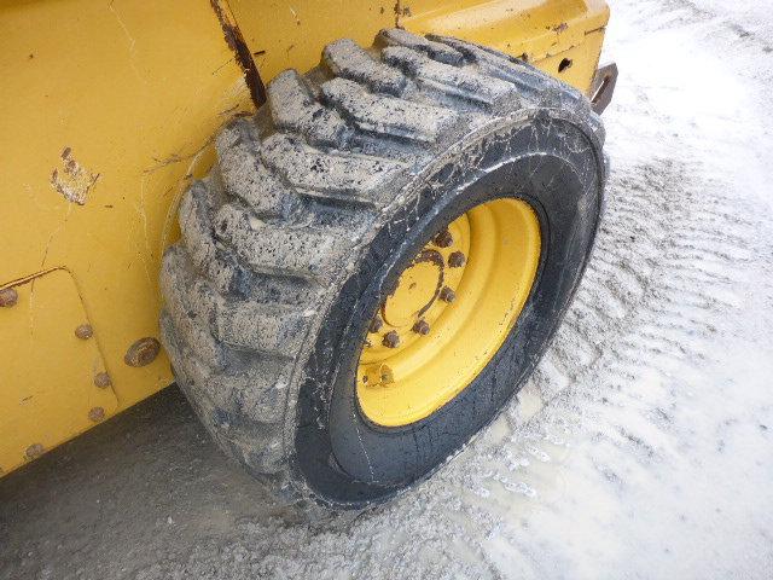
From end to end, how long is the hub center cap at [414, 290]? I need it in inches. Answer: 6.1 inches
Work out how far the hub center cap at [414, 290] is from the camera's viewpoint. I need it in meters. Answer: 1.829 meters
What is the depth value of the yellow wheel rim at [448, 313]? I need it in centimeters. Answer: 194.7 centimeters
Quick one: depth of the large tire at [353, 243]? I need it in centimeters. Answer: 139.1 centimeters
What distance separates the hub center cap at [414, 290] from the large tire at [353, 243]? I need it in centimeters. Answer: 45.3 centimeters
